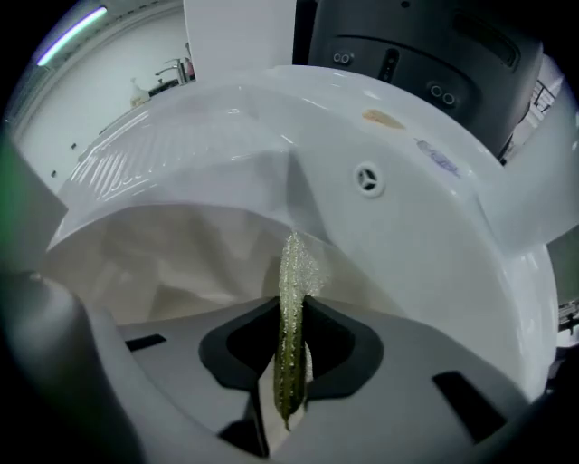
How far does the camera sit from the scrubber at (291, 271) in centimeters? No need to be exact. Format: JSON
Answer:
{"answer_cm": 10}
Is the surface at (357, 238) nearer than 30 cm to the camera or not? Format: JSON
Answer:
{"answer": true}
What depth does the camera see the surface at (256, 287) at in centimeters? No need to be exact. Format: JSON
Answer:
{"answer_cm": 15}
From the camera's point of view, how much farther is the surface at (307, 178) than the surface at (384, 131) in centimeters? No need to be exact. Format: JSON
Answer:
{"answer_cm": 7}
